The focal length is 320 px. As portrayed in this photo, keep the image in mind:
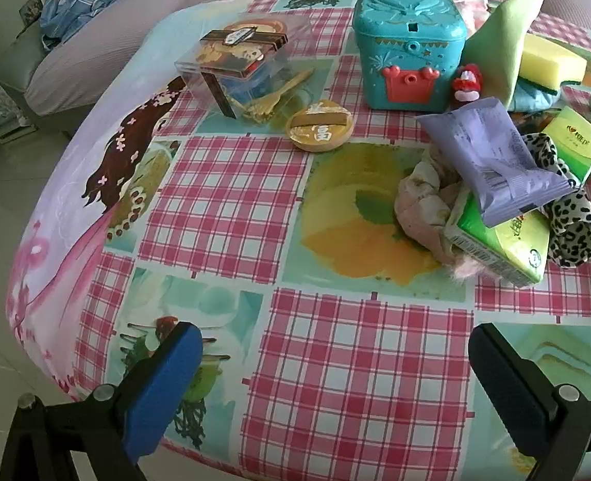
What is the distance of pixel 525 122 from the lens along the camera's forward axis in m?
0.208

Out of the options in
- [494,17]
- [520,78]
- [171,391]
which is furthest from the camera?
[520,78]

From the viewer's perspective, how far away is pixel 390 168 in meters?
0.217

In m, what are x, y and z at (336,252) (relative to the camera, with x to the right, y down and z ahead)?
(0.026, 0.007, 0.199)

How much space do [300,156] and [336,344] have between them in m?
0.143

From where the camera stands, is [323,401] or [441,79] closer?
[323,401]

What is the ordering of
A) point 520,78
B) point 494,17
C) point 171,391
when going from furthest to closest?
point 520,78, point 494,17, point 171,391

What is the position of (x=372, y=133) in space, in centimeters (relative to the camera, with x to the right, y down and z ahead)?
(5.9, -8.4, 23.4)

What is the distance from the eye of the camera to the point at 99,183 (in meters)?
0.287

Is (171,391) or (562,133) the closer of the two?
(171,391)

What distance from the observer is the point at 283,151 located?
248mm

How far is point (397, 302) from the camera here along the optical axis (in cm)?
17.7

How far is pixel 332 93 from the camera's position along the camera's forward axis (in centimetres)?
26.7

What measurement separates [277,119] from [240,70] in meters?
0.060

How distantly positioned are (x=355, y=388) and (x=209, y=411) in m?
0.091

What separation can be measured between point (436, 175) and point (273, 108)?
0.523 ft

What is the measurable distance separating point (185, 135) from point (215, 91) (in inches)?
2.15

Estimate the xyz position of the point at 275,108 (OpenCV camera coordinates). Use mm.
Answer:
(-21, -120, 273)

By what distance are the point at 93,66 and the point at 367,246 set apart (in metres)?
0.916

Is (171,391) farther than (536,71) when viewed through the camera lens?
No

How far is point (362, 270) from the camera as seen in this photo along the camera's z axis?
190 mm

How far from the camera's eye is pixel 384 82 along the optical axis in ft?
0.695

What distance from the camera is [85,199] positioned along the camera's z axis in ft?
0.923
